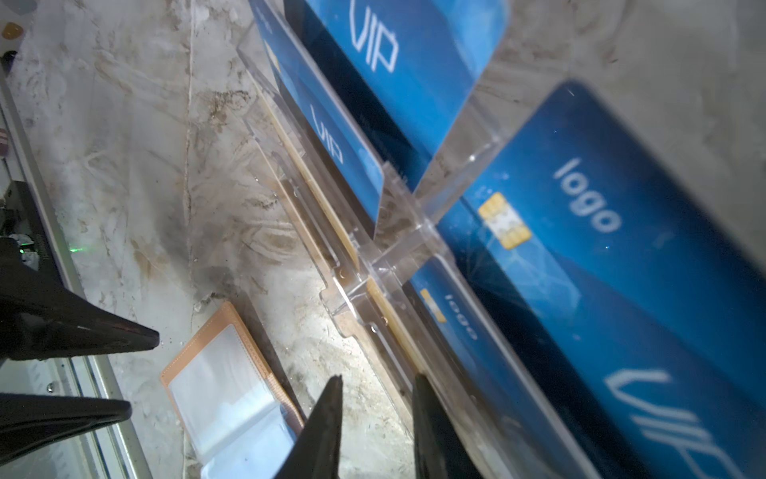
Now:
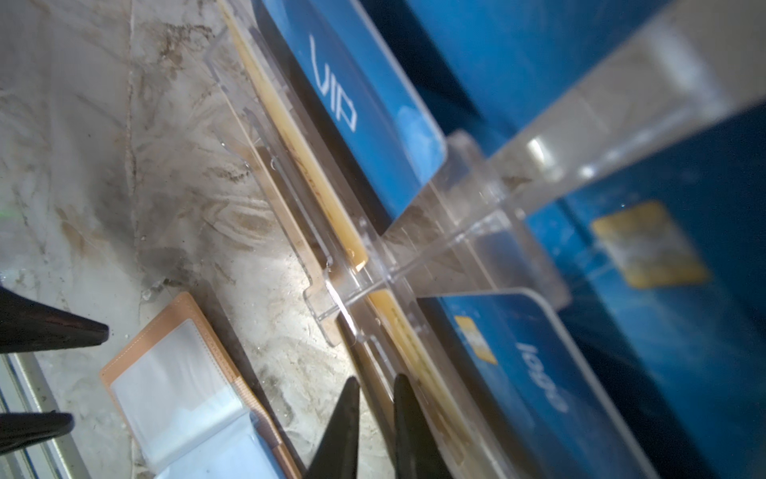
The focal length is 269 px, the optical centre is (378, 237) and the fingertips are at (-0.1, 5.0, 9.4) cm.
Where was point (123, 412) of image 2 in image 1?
[178, 408]
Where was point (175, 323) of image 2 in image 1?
[219, 328]
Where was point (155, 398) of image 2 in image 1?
[203, 394]
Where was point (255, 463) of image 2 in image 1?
[285, 450]
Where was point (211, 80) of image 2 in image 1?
[247, 131]
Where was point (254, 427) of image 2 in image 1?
[283, 418]
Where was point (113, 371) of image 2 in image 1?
[171, 373]
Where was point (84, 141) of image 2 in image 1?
[153, 186]
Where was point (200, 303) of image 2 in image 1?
[240, 311]
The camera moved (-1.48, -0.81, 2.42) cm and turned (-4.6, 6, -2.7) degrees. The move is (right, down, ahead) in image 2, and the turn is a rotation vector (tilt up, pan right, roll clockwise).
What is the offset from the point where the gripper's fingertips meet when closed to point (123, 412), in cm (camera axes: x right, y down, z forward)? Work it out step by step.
In image 1: (178, 408)
Lens distortion: small
Corrected for the turn = (178, 408) rotated by (4.6, -6, 2.7) degrees = (134, 382)
Shift in y = 382 - 412 = -30 px
Pixels from centre = 382 - 237 = 145 px
Depth = (focal length × move down - pixels from centre × move ahead) / shift = (269 × (-0.81) - 145 × 2.42) / (-30) = (-217.89 - 350.9) / (-30) = -568.79 / (-30) = 19.0 cm
Right of the camera ≈ -18.1 cm
Down from the camera ≈ 11.6 cm
Offset = (right, down, depth) - fingertips = (-18.1, 11.6, 19.0) - (-0.1, 5.0, 9.4) = (-18.0, 6.6, 9.6) cm
Would the fingertips close on that exact spot? no
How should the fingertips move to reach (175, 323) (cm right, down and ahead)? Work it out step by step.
In image 1: (219, 328)
Lens distortion: small, but non-square pixels can throw off triangulation
Depth by eye ≈ 16.3 cm
Right of the camera ≈ -12.4 cm
Down from the camera ≈ 4.9 cm
Offset = (right, down, depth) - fingertips = (-12.4, 4.9, 16.3) - (-0.1, 5.0, 9.4) = (-12.3, -0.1, 6.9) cm
Would the fingertips close on that exact spot? no
